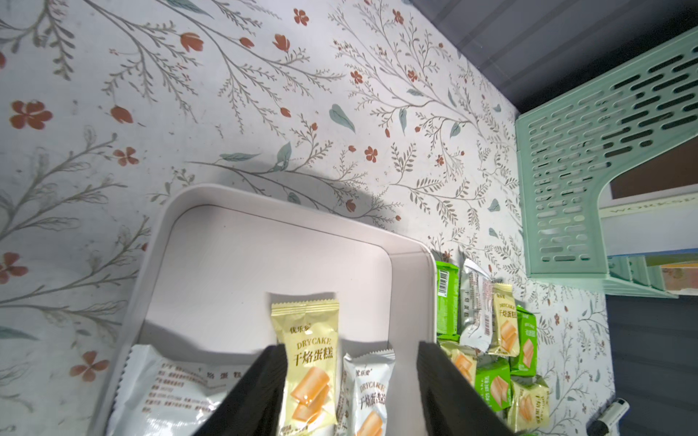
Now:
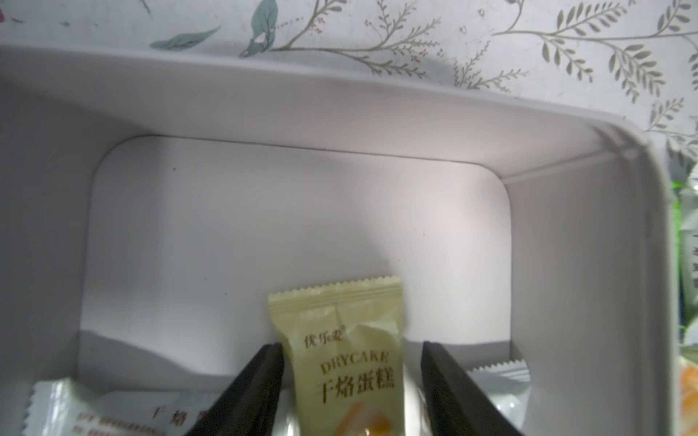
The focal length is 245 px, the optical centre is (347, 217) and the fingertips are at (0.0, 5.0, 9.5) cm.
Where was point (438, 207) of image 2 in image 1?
[360, 266]
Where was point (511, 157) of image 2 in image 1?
[392, 247]
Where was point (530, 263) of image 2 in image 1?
[398, 298]
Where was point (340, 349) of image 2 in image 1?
[307, 336]
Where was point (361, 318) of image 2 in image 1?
[318, 320]
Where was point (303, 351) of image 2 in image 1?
[289, 336]
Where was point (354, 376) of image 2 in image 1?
[313, 351]
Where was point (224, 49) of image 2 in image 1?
[261, 165]
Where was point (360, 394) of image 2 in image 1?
[315, 361]
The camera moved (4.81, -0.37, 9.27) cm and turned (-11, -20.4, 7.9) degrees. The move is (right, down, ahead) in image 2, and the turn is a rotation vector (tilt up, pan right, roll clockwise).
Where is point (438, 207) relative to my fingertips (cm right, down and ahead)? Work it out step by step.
In image 1: (360, 266)
Lens distortion: small, but non-square pixels can throw off triangulation
Depth by eye ≈ 11.6 cm
Right of the camera = (x - centre x) × depth / focal length = (438 - 347) × 11.6 / 245 = 4.3 cm
Down from the camera = (y - centre y) × depth / focal length = (207 - 217) × 11.6 / 245 = -0.5 cm
Offset = (right, down, depth) - fingertips = (4.3, -0.5, 11.6) - (0.0, 5.0, 9.5) = (4.3, -5.5, 2.1) cm
If I closed now, would that point be between the fingertips? no
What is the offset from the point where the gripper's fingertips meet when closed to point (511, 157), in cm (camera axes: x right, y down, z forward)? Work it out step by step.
In image 1: (392, 247)
Lens distortion: small, but non-square pixels can throw off triangulation
Depth by eye ≈ 10.0 cm
Right of the camera = (x - centre x) × depth / focal length = (511 - 347) × 10.0 / 245 = 6.7 cm
Down from the camera = (y - centre y) × depth / focal length = (157 - 217) × 10.0 / 245 = -2.4 cm
Offset = (right, down, depth) - fingertips = (6.7, -2.4, 10.0) - (0.0, 5.0, 9.5) = (6.7, -7.4, 0.5) cm
If I closed now, would that point be between the fingertips? no
